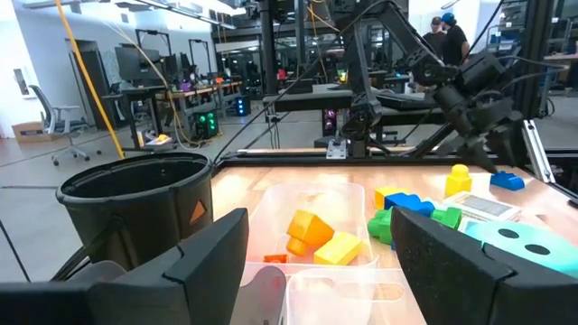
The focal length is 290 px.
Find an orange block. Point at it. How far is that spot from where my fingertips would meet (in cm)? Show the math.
Where the fingertips would meet: at (318, 216), depth ≈ 11.0 cm
Orange block: at (310, 231), depth ≈ 39.5 cm
Ahead = object depth − fingertip depth = 39.5 − 11.0 = 28.5 cm
Right of the fingertips ≈ 1.5 cm
Down from the fingertips ≈ 7.0 cm
Straight-line distance = √(ahead² + right² + down²) = √(28.5² + 1.5² + 7.0²) = 29.4 cm
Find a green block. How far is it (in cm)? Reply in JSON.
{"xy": [452, 212], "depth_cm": 42.3}
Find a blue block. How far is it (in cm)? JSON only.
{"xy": [504, 180], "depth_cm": 57.2}
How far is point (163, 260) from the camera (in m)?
0.07
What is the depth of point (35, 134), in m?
4.54
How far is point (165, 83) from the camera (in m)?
3.73
